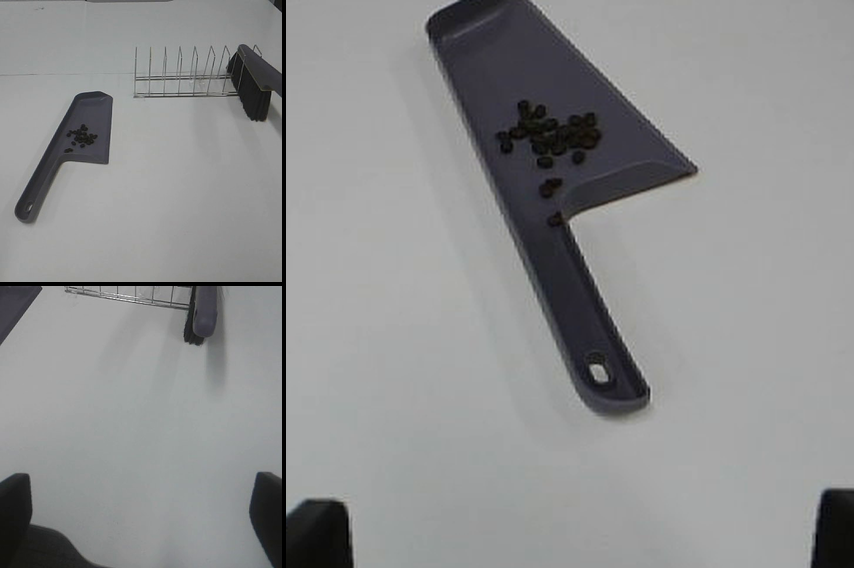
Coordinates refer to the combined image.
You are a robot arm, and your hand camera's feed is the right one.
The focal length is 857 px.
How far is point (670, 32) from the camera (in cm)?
56.9
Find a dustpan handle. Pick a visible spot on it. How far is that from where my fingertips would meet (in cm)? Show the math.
Where the fingertips would meet: at (577, 556), depth ≈ 12.1 cm
Dustpan handle: at (590, 324), depth ≈ 42.5 cm
Forward = object depth − fingertip depth = 42.5 − 12.1 = 30.4 cm
Right of the fingertips ≈ 0.6 cm
Down from the fingertips ≈ -3.4 cm
Distance = √(forward² + right² + down²) = √(30.4² + 0.6² + (-3.4)²) = 30.6 cm
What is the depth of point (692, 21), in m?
0.574
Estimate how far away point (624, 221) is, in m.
0.477
